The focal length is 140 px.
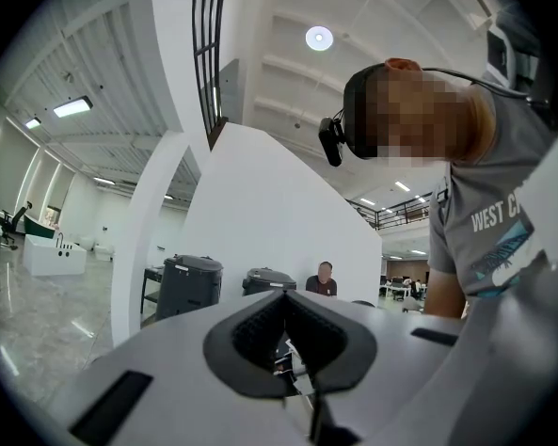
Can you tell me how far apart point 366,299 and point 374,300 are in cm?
33.7

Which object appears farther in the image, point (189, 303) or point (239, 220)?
point (239, 220)

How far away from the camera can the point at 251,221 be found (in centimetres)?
220.9

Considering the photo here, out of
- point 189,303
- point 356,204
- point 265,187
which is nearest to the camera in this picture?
point 189,303

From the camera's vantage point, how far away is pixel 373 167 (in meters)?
5.627

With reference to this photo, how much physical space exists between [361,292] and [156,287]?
13.962 ft

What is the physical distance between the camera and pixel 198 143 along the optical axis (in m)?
1.666

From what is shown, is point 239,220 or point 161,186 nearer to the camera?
point 161,186

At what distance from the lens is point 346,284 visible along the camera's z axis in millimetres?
2534

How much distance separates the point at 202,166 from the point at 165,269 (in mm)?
1700

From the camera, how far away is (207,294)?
3.884ft

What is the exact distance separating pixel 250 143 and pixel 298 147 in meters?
4.077

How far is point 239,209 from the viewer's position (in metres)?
2.194

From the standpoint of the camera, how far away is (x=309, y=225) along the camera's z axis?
2.492 m

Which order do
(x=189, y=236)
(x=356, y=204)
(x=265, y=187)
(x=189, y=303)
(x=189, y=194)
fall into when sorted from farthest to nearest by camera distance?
(x=356, y=204) → (x=189, y=194) → (x=265, y=187) → (x=189, y=236) → (x=189, y=303)

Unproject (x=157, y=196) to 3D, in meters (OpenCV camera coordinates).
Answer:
(-1.190, -0.264, 1.137)

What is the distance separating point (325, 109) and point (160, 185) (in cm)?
537.2

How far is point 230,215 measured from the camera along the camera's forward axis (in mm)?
2134

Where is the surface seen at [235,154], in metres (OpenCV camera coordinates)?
(-0.784, -1.237, 2.372)

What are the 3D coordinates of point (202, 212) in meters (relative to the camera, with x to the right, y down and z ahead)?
(-1.173, -0.167, 2.035)

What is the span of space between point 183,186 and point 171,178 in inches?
86.90

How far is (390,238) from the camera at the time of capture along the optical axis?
4435 millimetres
